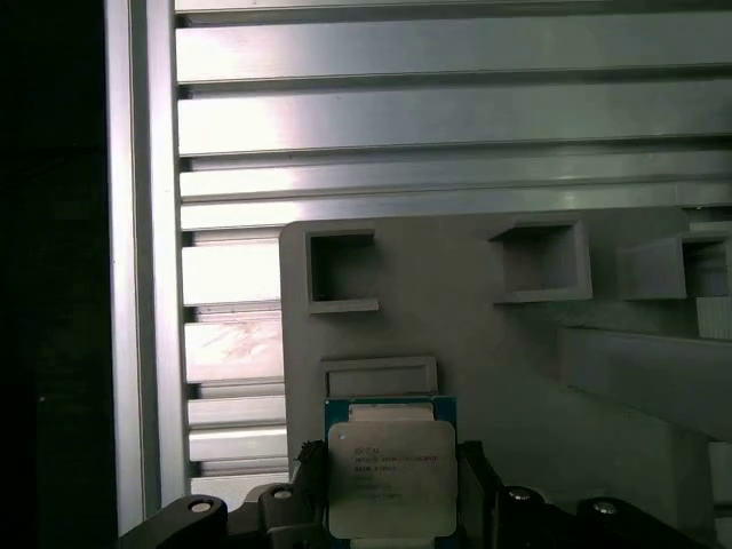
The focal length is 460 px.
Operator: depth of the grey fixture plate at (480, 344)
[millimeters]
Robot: ~233 mm
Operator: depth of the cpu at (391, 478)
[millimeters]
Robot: ~149 mm
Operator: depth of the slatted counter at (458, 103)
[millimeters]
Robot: ~245 mm
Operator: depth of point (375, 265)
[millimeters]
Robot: ~234 mm
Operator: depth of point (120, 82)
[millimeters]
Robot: ~239 mm
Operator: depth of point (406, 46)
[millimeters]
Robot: ~245 mm
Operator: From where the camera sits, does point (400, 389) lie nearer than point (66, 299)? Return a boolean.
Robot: True
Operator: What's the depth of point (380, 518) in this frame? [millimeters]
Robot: ~148 mm
